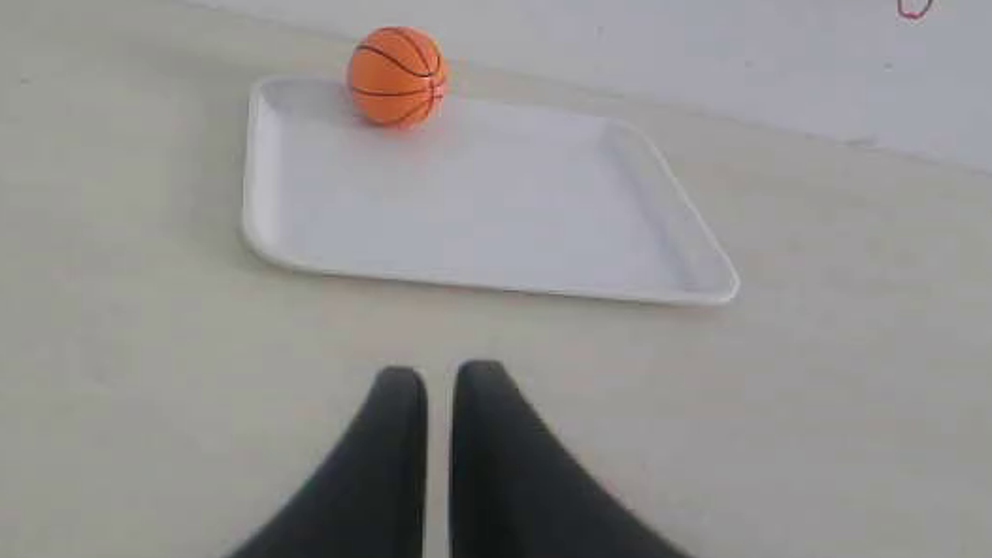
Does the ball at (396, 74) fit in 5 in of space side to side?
yes
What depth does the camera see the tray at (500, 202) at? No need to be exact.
That's 52 cm.
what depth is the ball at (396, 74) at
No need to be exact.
53 cm or so.
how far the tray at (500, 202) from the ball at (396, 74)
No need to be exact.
Straight line: 9 cm.
